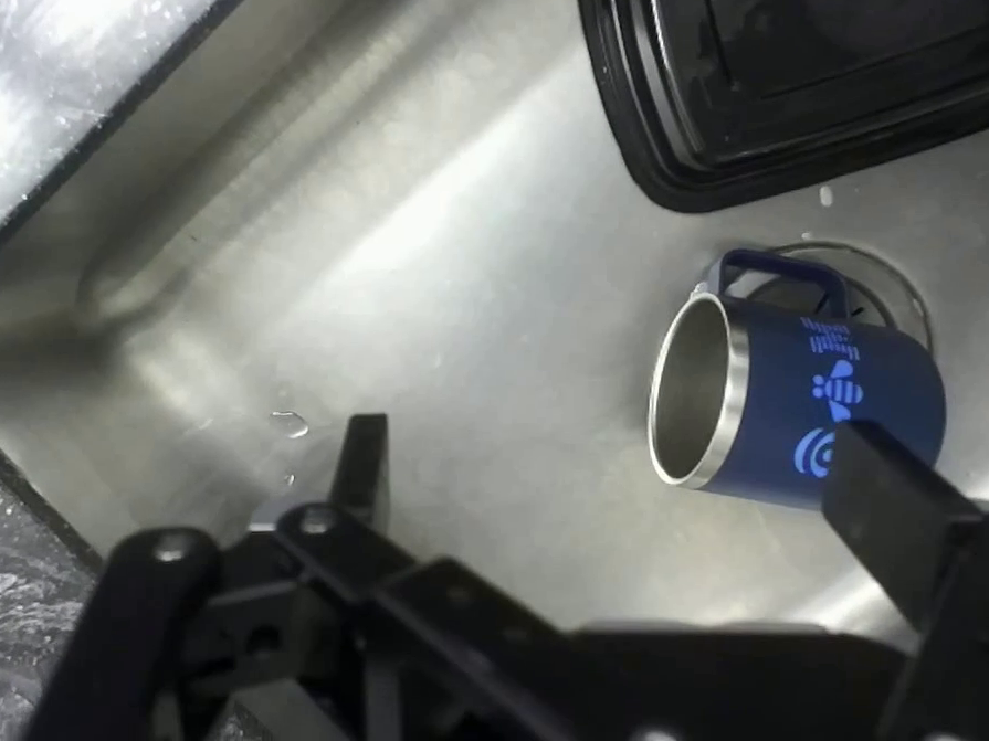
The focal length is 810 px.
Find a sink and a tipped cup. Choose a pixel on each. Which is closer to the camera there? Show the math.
Sink: at (476, 309), depth ≈ 40.5 cm
Tipped cup: at (784, 409), depth ≈ 32.8 cm
Comparison: 32.8 < 40.5
Closer to the camera: tipped cup
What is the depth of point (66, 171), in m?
0.26
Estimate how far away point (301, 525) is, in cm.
11.3
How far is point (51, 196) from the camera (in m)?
0.26
